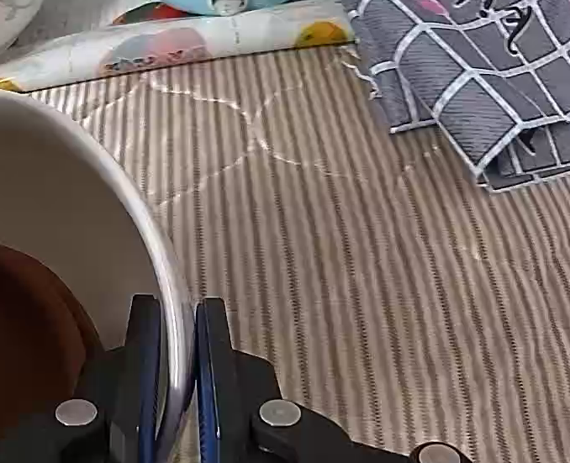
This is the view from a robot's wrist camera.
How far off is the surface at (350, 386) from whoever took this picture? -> 0.245 metres
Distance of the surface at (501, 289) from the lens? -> 0.271 metres
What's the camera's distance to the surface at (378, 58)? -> 0.319 metres
